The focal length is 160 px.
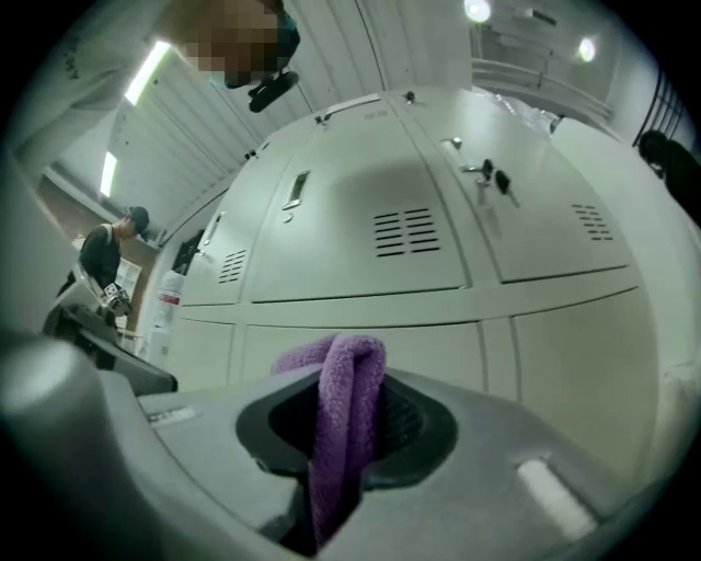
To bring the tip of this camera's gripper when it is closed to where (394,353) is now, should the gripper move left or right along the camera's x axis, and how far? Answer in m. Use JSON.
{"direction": "right", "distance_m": 0.043}

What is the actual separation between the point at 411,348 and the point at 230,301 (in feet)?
0.860

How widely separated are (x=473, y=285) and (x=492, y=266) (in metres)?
0.029

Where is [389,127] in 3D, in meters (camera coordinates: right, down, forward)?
(0.084, -0.347, 0.292)

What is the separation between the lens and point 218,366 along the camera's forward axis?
0.187 meters

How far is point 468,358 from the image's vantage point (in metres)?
0.109

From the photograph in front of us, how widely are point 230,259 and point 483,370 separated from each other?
39.4 cm

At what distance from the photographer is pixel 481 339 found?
11.1 cm

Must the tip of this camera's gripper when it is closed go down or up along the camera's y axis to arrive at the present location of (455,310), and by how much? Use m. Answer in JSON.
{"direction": "up", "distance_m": 0.027}

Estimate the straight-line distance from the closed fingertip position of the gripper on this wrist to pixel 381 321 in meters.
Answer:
0.053

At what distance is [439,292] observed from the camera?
138mm

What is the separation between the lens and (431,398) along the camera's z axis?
0.181 ft

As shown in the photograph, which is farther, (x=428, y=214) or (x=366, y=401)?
(x=428, y=214)

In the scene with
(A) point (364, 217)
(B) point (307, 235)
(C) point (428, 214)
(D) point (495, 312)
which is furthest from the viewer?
(B) point (307, 235)

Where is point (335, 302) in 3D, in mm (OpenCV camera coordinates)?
(-17, 23, 167)

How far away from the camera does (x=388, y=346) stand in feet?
0.442

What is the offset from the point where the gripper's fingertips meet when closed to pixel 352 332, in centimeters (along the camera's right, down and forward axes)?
(0.7, -0.4, 4.3)

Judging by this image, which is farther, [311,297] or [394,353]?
[311,297]

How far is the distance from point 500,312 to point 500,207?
0.126m

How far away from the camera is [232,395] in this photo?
48mm

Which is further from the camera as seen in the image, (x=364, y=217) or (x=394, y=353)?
(x=364, y=217)

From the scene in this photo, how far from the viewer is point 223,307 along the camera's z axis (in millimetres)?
227

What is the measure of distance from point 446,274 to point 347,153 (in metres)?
0.302

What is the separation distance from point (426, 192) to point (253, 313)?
0.904 feet

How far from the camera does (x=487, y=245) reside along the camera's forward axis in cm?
13.7

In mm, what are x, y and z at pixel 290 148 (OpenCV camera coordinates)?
(-191, -409, 416)

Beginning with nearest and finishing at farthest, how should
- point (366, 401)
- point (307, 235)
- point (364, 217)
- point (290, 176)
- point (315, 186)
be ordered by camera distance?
point (366, 401) < point (364, 217) < point (307, 235) < point (315, 186) < point (290, 176)
